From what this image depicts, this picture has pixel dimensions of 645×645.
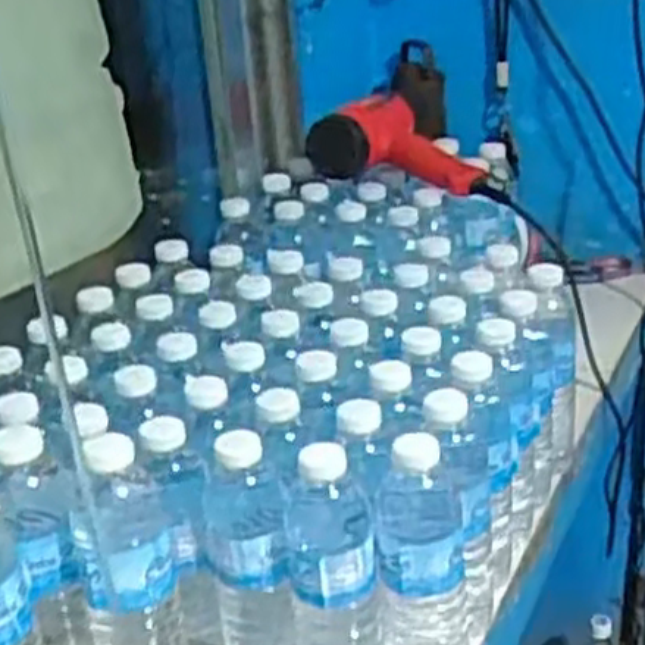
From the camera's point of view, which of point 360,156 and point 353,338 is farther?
point 360,156

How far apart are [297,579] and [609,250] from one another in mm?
880

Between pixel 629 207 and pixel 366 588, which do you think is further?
pixel 629 207

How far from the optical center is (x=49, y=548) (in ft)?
2.207

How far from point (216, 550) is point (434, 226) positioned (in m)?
0.543

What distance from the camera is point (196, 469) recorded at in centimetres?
75.7

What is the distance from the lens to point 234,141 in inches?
50.91

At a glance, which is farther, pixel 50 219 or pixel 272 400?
pixel 50 219

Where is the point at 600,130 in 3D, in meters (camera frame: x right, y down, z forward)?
(0.369, -0.254, 1.421)

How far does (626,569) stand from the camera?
1611mm

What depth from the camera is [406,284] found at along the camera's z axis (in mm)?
978

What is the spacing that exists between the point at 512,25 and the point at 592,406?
1.629ft

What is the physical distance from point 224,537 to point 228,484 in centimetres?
3.9

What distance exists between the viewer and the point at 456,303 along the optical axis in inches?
35.19

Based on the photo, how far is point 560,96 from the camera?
1.400 metres

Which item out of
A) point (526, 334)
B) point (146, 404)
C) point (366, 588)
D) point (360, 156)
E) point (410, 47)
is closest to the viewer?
point (366, 588)

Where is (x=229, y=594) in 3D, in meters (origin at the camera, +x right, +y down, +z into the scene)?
(-0.066, 0.194, 0.754)

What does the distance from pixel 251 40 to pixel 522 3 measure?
0.354 meters

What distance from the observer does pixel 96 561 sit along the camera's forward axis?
2.141 feet

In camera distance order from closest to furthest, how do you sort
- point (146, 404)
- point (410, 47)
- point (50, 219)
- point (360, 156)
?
point (146, 404), point (50, 219), point (360, 156), point (410, 47)

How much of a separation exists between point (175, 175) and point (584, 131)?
0.535 meters

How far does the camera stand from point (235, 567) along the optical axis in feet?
2.378

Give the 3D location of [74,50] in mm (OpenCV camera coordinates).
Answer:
(-216, -237, 982)
